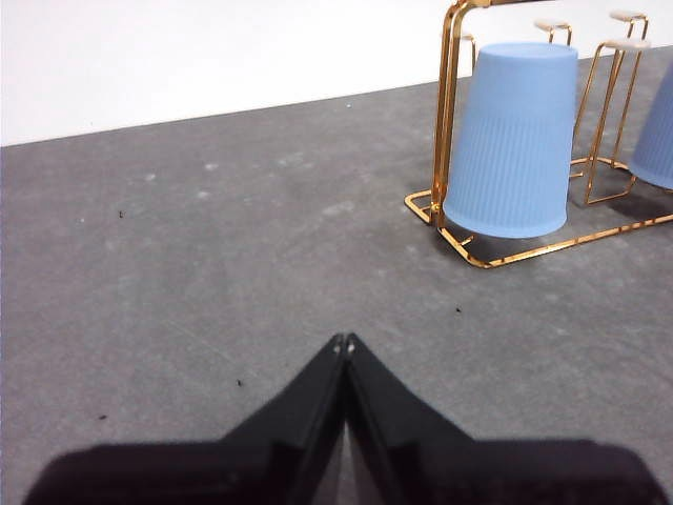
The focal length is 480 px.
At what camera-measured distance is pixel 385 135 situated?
0.60 metres

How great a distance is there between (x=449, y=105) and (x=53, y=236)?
0.35m

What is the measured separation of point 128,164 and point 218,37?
0.786ft

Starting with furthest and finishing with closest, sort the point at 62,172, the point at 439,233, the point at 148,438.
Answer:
the point at 62,172 > the point at 439,233 > the point at 148,438

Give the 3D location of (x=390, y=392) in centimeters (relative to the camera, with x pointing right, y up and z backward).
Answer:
(0.9, -2.8, -9.5)

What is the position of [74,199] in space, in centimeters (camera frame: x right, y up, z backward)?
(-27.0, 5.4, -48.0)

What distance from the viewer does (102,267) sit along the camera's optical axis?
37.5 centimetres

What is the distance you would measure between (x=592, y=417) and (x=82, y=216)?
0.44 m

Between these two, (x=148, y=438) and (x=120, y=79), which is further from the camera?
(x=120, y=79)

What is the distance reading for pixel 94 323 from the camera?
32.0 cm

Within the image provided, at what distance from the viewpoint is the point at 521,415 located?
0.25m

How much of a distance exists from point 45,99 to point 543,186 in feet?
2.08

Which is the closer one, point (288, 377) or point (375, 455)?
point (375, 455)

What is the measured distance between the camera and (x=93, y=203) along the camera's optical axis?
0.47 m

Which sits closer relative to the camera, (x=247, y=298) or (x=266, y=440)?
(x=266, y=440)

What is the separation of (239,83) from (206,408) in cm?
56.0

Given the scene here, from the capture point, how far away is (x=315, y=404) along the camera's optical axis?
0.09m

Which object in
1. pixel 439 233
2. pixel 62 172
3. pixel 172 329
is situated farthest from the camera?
pixel 62 172

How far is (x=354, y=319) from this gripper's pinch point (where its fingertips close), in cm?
18.2

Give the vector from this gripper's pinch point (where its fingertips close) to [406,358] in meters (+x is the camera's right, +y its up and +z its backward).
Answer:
(0.037, -0.036, -0.150)

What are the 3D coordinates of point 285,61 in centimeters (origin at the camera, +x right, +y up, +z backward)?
(-8.7, 28.4, -71.0)

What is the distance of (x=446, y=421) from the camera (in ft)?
0.27

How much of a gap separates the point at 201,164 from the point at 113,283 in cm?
22.2

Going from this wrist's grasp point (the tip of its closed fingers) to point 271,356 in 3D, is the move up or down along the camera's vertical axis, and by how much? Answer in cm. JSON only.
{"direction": "down", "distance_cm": 3.6}

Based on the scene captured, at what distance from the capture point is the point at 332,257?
375mm

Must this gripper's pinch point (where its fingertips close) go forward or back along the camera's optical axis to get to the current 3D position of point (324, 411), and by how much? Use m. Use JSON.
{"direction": "back", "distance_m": 0.041}

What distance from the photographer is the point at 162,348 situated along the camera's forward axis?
11.72 inches
